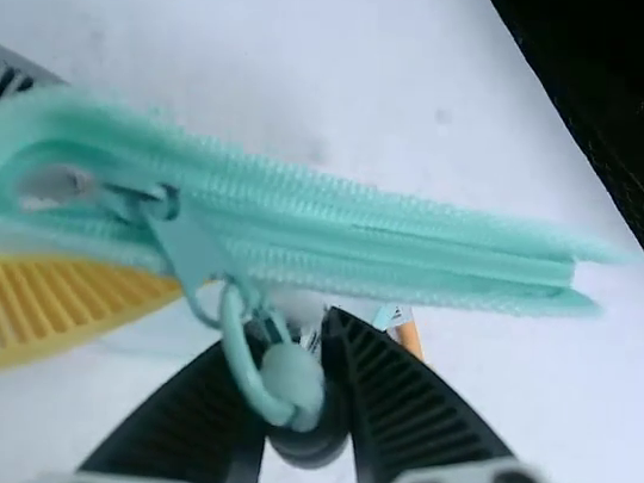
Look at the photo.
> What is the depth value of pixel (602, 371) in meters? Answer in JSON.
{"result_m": 0.378}
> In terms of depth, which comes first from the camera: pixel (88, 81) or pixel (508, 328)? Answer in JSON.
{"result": "pixel (88, 81)"}
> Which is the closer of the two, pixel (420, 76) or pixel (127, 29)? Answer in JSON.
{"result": "pixel (127, 29)"}
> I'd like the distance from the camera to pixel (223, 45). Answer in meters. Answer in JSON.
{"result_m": 0.346}
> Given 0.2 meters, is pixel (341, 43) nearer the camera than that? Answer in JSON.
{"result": false}
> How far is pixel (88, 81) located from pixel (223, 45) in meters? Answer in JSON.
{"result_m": 0.084}
